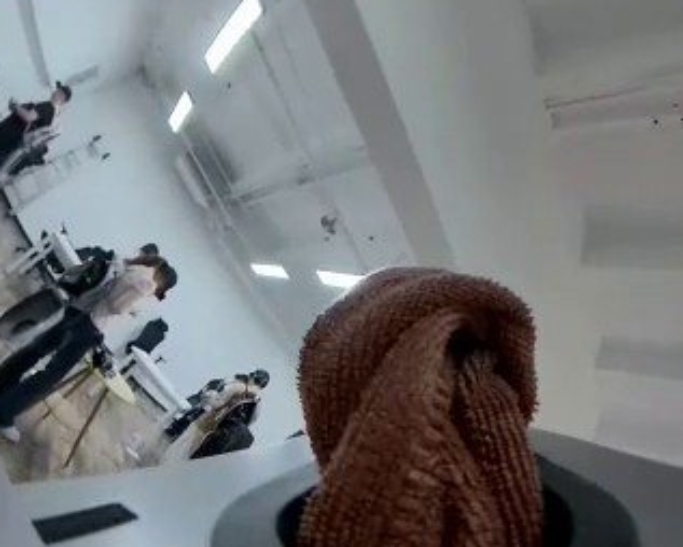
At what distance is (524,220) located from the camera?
167.0 cm

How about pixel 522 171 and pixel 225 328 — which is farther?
pixel 225 328

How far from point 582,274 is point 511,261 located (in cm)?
137.9

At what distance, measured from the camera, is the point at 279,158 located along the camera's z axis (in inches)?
178.44

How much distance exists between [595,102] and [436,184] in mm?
1423

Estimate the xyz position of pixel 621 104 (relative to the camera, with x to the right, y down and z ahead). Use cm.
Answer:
(164.8, -105.2, 136.6)

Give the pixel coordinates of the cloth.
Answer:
(425, 487)

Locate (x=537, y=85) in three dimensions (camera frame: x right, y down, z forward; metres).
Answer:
(1.229, -1.260, 1.688)

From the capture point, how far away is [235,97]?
4329 millimetres

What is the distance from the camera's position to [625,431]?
2965 millimetres

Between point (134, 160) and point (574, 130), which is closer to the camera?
point (574, 130)

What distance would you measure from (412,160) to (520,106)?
3.423 feet

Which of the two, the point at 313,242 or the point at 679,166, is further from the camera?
the point at 313,242

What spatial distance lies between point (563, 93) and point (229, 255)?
6.66 metres

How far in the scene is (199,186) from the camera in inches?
250.13

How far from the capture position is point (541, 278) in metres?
1.88

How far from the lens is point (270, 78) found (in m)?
3.59

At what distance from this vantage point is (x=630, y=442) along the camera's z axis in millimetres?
2982
